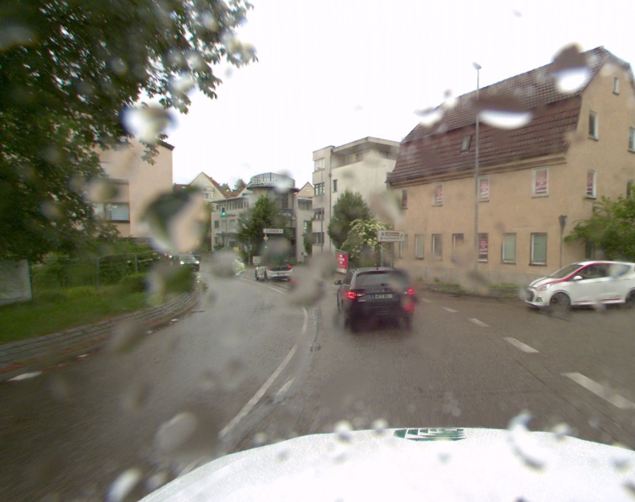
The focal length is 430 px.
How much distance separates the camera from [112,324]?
11685 mm

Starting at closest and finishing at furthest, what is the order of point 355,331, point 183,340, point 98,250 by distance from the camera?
point 355,331 < point 183,340 < point 98,250

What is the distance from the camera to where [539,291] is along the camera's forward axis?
12005 millimetres

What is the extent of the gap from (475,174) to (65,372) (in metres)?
16.1

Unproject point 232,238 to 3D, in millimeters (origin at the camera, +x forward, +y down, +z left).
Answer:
(73520, -1839, 12255)

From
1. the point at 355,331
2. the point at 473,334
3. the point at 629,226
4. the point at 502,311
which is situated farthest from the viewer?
the point at 629,226

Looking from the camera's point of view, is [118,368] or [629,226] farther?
[629,226]

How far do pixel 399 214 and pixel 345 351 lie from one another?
21358mm

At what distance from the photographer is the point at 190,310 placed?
17384mm

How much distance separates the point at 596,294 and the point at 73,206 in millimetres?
15049

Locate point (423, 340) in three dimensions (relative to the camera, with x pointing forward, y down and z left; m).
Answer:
(8.58, 1.82, -2.19)

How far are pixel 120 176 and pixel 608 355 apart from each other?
34.2 m

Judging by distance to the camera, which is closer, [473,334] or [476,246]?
[473,334]

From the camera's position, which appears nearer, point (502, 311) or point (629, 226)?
point (502, 311)

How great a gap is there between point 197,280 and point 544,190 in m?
16.9

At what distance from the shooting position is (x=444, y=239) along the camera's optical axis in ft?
79.7

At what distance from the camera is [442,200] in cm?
2435

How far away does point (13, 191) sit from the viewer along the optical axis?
12369 mm

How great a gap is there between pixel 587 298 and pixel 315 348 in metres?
8.68

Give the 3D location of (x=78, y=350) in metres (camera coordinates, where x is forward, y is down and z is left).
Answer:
(9.56, 1.90, 4.35)

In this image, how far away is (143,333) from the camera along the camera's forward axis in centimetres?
1225

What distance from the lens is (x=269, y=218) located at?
70.8 m

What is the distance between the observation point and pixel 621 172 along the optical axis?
18.9 m
